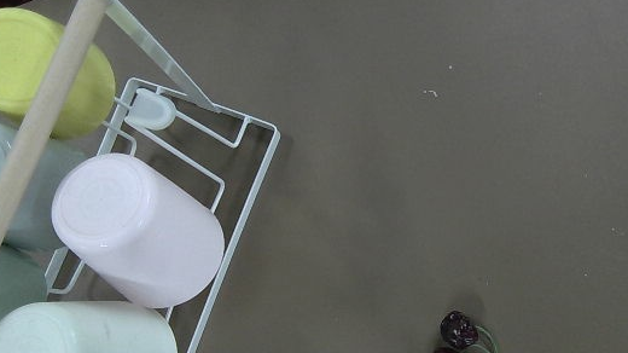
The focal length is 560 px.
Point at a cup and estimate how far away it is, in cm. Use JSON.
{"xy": [139, 230], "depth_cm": 28.4}
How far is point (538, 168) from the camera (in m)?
0.439
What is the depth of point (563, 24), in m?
0.456
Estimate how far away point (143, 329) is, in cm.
32.5
